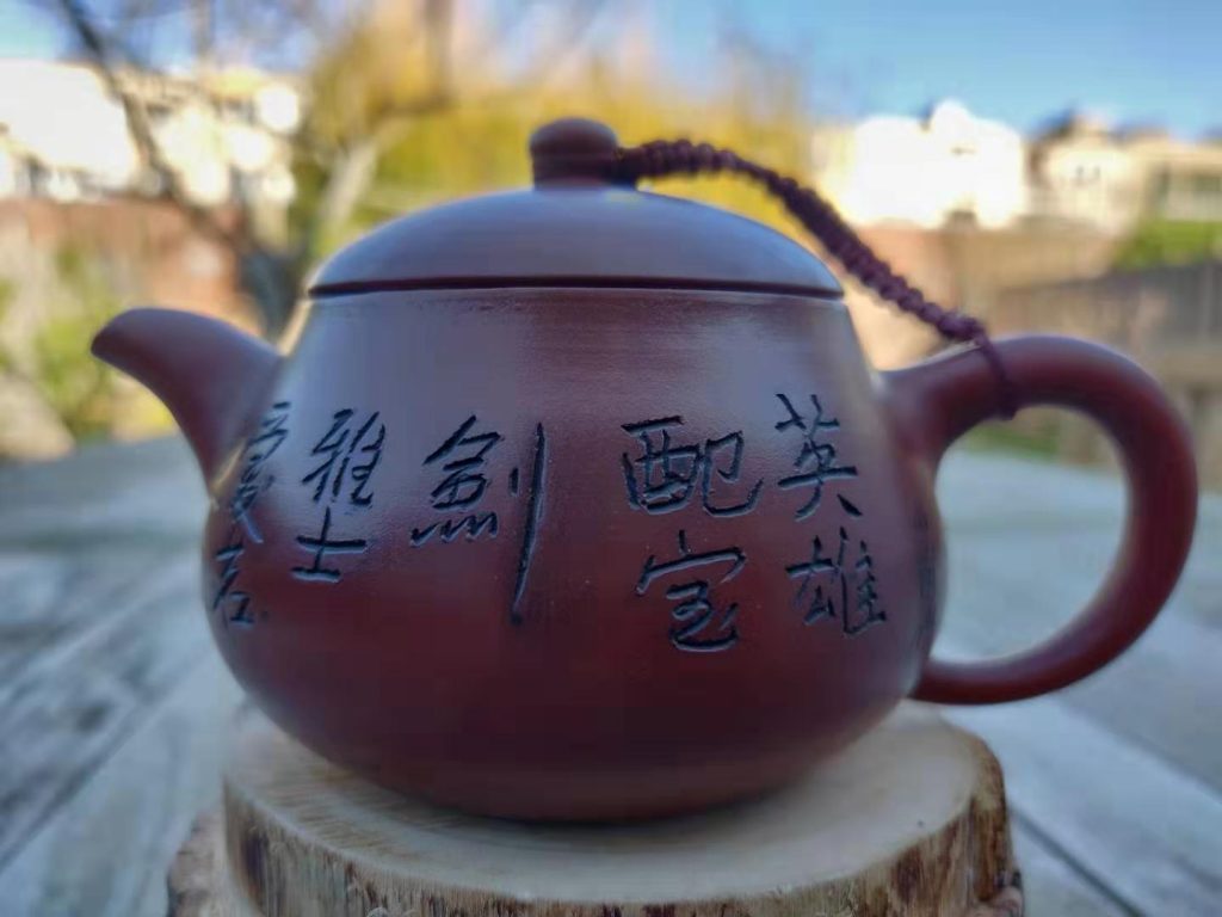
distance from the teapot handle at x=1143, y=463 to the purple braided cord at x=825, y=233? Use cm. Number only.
5.9
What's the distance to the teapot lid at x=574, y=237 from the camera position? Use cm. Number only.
21.2
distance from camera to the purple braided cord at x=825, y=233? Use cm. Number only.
25.1
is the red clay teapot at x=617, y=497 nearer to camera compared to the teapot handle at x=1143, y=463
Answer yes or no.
Yes
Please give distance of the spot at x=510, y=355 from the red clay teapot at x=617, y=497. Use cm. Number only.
2.3
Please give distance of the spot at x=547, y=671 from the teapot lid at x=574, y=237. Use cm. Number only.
5.6
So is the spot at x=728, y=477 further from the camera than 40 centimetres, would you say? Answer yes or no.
No
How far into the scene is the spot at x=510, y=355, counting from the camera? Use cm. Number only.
20.7
